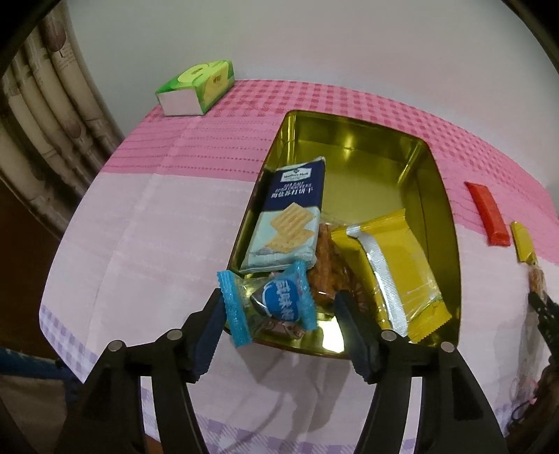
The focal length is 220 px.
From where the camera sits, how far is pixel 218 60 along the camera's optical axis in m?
0.31

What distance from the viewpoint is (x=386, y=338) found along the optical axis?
0.232 feet

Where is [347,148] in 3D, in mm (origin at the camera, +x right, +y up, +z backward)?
(86, 112, -249)

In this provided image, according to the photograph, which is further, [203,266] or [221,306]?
[203,266]

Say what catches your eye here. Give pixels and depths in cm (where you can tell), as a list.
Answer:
- yellow packet (394, 265): 12.9 cm
- gold tin (440, 196): 16.9 cm
- green tissue pack (195, 87): 26.1 cm
- curtain (42, 122)
- blue cracker pack (290, 215): 16.7 cm
- blue-wrapped candy (282, 298): 11.2 cm

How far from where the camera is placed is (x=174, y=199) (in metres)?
0.23

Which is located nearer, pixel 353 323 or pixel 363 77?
pixel 353 323

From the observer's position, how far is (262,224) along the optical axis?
17.3 cm

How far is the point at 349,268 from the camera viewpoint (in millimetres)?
148

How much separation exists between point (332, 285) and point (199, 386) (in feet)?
0.45

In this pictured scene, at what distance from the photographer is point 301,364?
14.8cm

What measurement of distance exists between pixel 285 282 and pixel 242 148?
20.8cm

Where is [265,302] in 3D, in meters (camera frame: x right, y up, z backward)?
(-0.008, -0.036, -0.111)

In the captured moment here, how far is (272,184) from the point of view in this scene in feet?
0.66

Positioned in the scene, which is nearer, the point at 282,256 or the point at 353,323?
the point at 353,323

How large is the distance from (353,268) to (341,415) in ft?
0.41

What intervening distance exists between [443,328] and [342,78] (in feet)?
1.45

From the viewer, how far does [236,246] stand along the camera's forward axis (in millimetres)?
144
